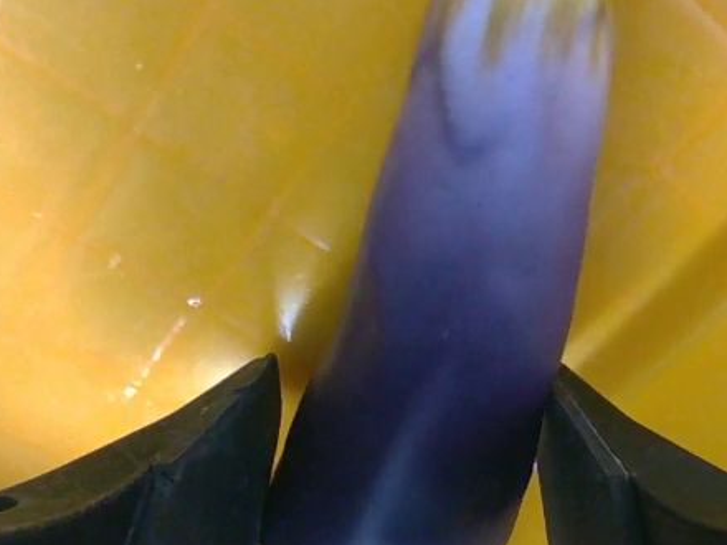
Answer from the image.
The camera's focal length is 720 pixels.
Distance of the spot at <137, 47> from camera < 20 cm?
Yes.
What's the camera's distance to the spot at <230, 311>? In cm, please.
14.8
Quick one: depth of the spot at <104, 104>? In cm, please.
12.9
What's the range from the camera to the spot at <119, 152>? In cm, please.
13.3
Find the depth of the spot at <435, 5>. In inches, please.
4.3
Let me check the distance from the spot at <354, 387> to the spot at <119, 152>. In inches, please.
2.3
